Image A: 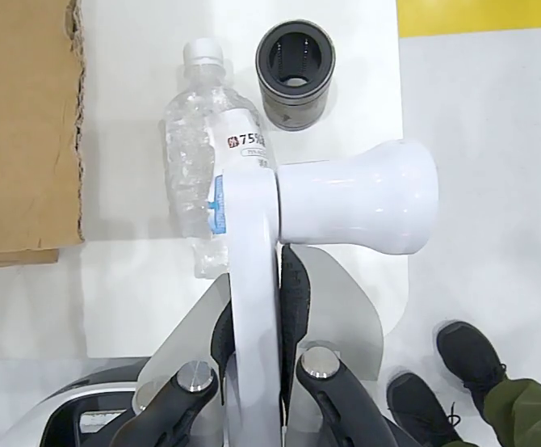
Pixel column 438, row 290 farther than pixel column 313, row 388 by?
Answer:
0.810 m
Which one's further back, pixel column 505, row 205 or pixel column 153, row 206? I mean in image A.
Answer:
pixel column 505, row 205
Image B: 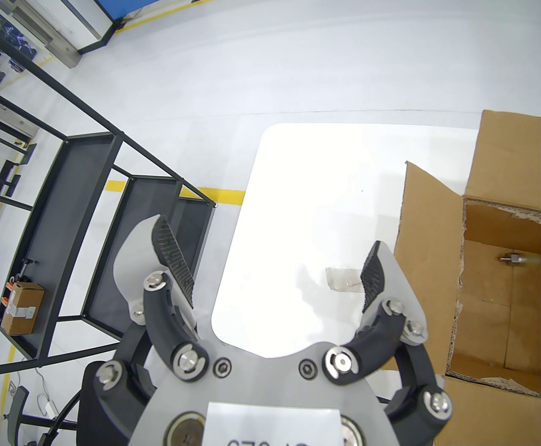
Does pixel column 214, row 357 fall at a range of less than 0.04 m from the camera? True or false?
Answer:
false
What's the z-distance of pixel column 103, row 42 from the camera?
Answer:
2.499 m
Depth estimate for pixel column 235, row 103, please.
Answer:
1.513 m
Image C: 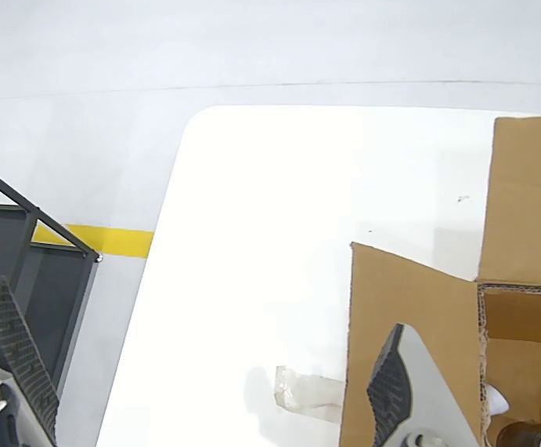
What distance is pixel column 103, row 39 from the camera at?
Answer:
1.652 m
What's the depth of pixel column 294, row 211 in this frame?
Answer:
0.532 m
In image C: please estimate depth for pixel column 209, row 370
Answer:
0.439 m
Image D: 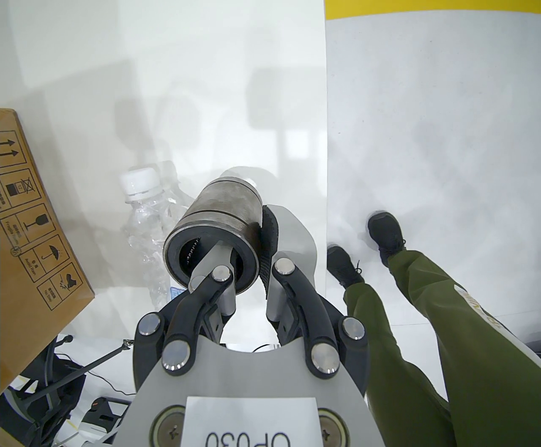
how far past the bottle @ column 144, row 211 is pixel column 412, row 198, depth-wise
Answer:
0.555 m
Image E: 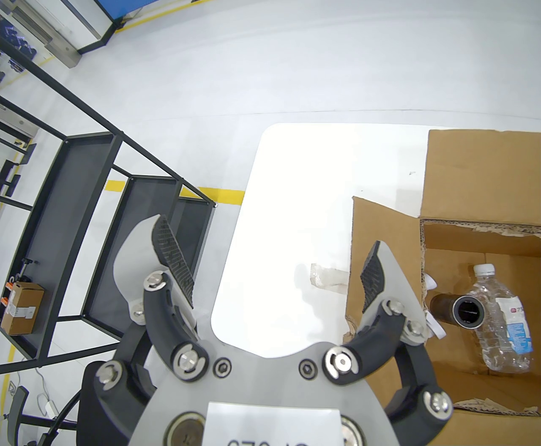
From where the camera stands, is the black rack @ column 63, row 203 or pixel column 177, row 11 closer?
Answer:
the black rack @ column 63, row 203
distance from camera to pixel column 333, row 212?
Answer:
0.469 m
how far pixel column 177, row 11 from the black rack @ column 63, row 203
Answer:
2.819 m
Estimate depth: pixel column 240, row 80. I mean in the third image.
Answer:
1.465 m
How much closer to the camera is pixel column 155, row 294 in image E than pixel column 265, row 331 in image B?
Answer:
0.349 m
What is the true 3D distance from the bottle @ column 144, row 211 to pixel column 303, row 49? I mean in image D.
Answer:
0.179 m
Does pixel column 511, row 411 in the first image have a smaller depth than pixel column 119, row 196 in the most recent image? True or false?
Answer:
true
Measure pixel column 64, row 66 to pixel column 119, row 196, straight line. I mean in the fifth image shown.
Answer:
2.988 m
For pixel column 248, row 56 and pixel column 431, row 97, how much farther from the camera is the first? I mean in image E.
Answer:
0.503 m
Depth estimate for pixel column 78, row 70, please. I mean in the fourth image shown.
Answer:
0.162 m
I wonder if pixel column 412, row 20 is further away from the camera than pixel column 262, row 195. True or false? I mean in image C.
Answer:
true
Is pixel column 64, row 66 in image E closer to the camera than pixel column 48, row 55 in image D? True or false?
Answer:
false
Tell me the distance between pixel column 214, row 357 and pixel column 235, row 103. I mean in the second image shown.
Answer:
1.758 m
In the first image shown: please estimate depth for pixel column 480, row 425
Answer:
0.850 m
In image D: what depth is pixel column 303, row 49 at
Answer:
0.139 m
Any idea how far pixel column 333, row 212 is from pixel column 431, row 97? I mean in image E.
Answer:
1.248 m
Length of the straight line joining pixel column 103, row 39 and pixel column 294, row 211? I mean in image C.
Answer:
1.558 m
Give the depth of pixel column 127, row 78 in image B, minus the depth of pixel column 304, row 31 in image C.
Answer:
0.541 m
